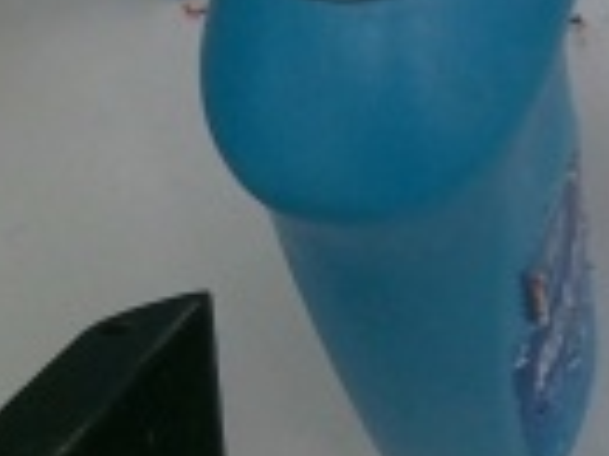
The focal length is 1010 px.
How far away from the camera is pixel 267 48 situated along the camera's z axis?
133 mm

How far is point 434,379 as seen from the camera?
0.599ft

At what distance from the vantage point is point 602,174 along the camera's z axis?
0.998 feet

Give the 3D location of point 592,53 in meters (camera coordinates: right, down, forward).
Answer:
(0.096, -0.058, 0.329)

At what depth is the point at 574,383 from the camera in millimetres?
217

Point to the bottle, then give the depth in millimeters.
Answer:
[434,183], 133 millimeters

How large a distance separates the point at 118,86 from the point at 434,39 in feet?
0.85

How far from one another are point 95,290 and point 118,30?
0.11m

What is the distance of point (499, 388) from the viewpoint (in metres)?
0.19

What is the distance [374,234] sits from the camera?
0.463ft

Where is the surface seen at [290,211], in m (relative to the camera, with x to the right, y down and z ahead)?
(-0.001, -0.002, 0.143)

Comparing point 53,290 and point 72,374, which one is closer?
point 72,374

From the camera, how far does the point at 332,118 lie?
13.1 centimetres

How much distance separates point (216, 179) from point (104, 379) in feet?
0.84

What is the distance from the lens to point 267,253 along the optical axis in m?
0.32

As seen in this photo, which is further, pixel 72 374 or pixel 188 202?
pixel 188 202

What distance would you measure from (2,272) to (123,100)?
0.07 metres

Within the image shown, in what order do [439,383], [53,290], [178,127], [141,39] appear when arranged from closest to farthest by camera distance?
[439,383] → [53,290] → [178,127] → [141,39]
